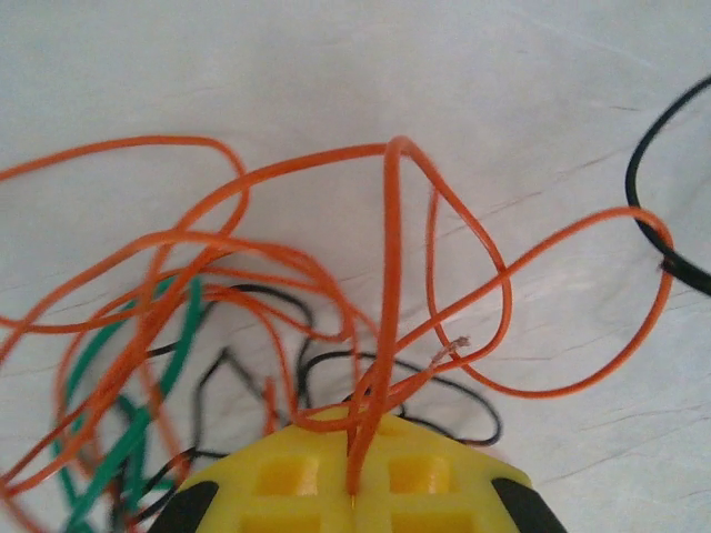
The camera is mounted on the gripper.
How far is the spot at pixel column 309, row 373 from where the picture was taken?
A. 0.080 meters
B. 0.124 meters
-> B
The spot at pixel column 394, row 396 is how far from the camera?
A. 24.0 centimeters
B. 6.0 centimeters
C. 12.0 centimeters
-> C
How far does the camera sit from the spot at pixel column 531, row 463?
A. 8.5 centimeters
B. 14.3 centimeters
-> B
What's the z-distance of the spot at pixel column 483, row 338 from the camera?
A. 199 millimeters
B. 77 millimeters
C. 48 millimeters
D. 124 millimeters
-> D
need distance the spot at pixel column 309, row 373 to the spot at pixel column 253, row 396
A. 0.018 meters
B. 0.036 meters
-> A
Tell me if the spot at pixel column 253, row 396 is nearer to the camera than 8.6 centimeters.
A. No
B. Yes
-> A
